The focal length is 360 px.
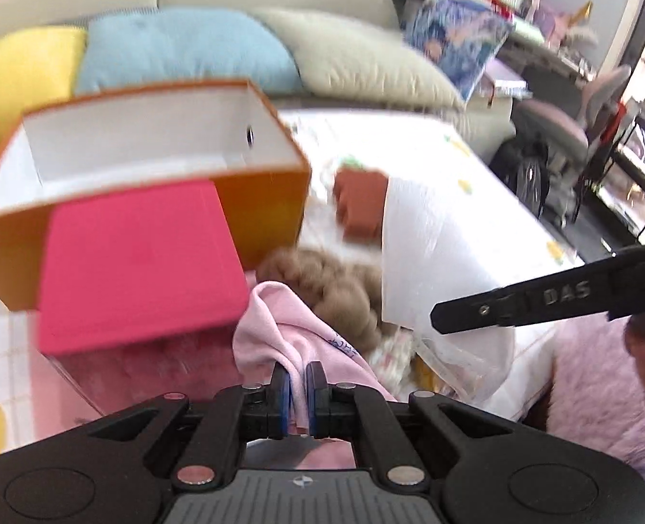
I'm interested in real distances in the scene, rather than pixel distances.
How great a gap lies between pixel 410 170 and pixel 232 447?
55.9 centimetres

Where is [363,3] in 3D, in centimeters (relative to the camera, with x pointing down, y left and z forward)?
(-108.5, -18.7, 120.6)

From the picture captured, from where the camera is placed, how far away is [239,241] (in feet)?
1.018

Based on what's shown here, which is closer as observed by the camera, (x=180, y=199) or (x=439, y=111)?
(x=180, y=199)

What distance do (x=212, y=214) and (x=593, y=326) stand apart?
38.3 cm

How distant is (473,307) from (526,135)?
1.151 metres

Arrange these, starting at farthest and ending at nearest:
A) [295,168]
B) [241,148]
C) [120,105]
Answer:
[241,148], [120,105], [295,168]

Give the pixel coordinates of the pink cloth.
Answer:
(287, 335)

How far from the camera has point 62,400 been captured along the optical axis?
21.9cm

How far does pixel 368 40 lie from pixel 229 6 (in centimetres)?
60.4

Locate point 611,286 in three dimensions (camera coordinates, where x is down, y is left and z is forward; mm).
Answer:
(7, -107, 101)

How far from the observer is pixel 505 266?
46.2 cm

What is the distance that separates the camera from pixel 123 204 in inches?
8.48

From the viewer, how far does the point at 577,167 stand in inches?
55.01

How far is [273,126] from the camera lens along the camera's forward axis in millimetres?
365

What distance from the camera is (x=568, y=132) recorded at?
125.3 centimetres

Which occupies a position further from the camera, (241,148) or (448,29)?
(448,29)

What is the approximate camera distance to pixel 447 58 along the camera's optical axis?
88.4cm
